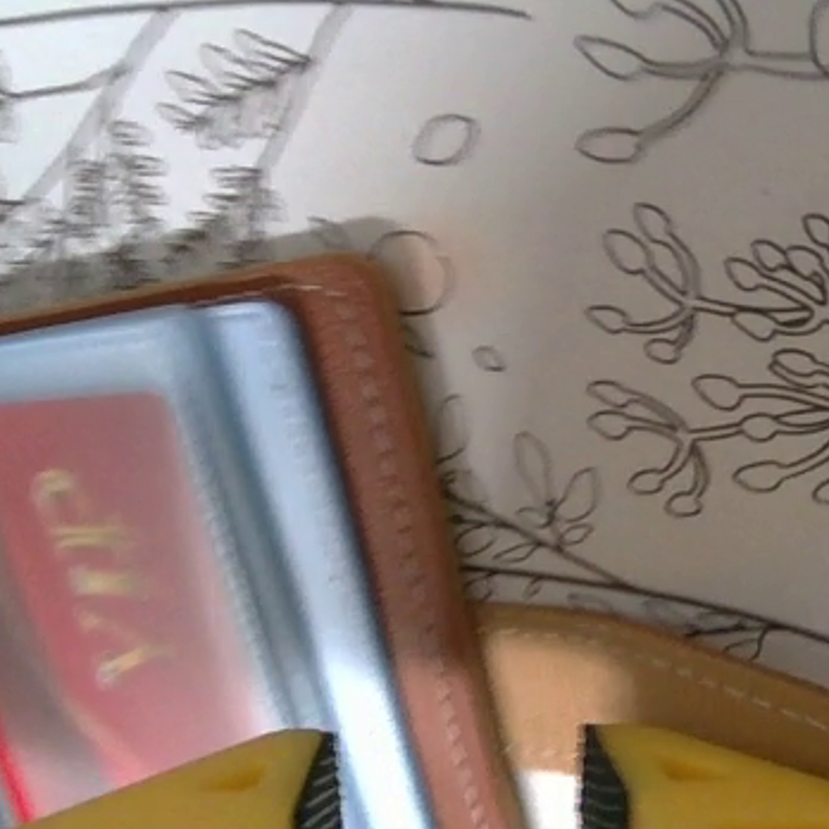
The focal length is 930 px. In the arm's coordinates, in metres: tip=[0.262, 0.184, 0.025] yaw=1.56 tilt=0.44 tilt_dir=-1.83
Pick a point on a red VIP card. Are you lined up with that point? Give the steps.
Red VIP card: pixel (96, 639)
Going straight down, the gripper lands at: (509, 692)
Offset right in the image ≈ -0.050 m
Offset up in the image ≈ 0.001 m
Image right, in the arm's axes = (cos(yaw), sin(yaw)) = (cos(1.56), sin(1.56)) = (0.011, 1.000)
Image up, in the arm's axes = (-sin(yaw), cos(yaw)) = (-1.000, 0.011)
Move = offset right · image right + offset up · image up = -0.050 · (0.011, 1.000) + 0.001 · (-1.000, 0.011) = (-0.002, -0.050) m
Target = tip + move = (0.262, 0.184) + (-0.002, -0.050) = (0.260, 0.134) m
Distance to move = √((-0.002)² + (-0.050)²) = 0.050 m
Lined up (within 0.02 m)? 0.050 ≥ 0.02, so no
